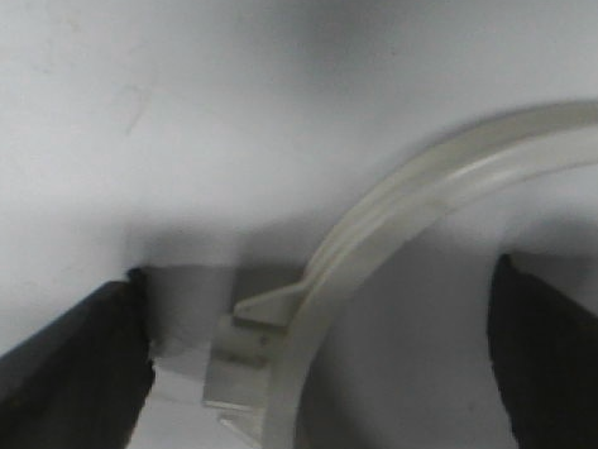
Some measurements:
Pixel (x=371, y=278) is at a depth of 128 millimetres.
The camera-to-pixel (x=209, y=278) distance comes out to 130 millimetres.
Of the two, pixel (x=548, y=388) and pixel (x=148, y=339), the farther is pixel (x=148, y=339).
